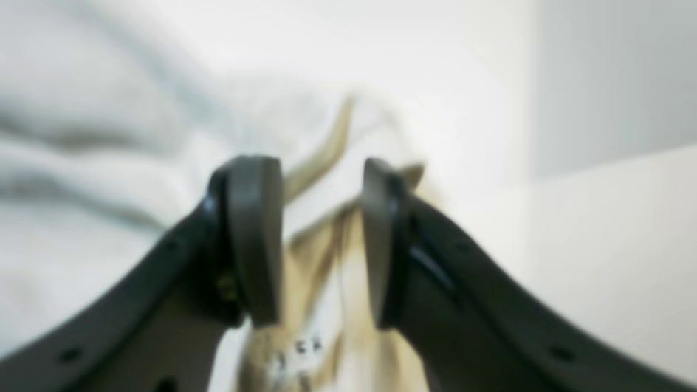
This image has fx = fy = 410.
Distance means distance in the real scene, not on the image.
direct distance pixel (x=488, y=228)–pixel (x=472, y=297) - 0.129 meters
depth reading for pixel (x=79, y=164) - 0.160 meters
lens-to-pixel (x=488, y=228) distance - 0.190 meters
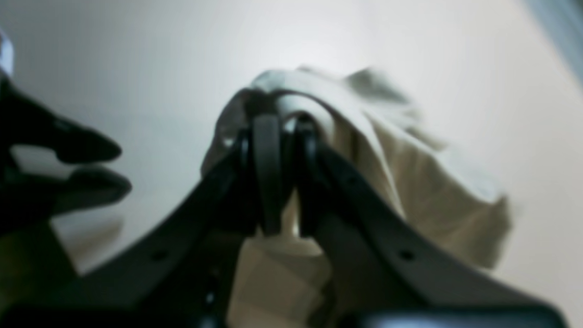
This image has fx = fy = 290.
direct distance pixel (x=83, y=186)–pixel (x=301, y=290) - 0.213 meters
depth reading for pixel (x=281, y=271) - 0.288 meters
lens-to-pixel (x=16, y=36) distance - 0.267 meters
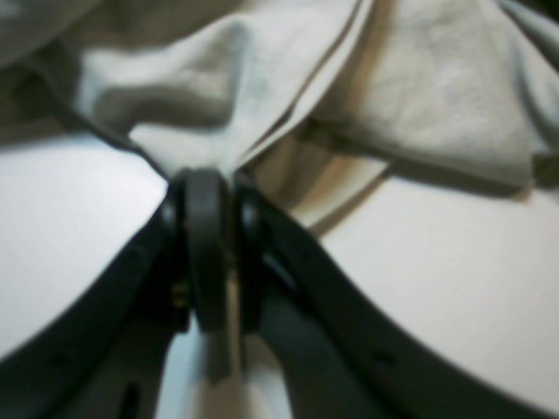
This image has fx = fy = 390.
direct distance pixel (x=341, y=184)–pixel (x=419, y=33) - 0.049 meters
depth reading for pixel (x=419, y=33) - 0.121 meters
lens-to-pixel (x=356, y=219) distance - 0.130 meters
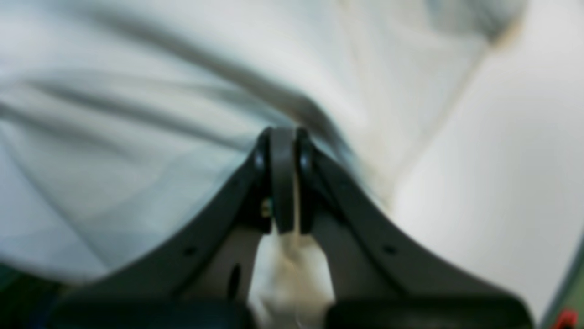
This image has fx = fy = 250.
direct distance pixel (x=554, y=89)–pixel (x=253, y=77) - 0.166 meters
depth reading for pixel (x=121, y=29) - 0.105 meters
lens-to-pixel (x=86, y=206) distance - 0.117 meters
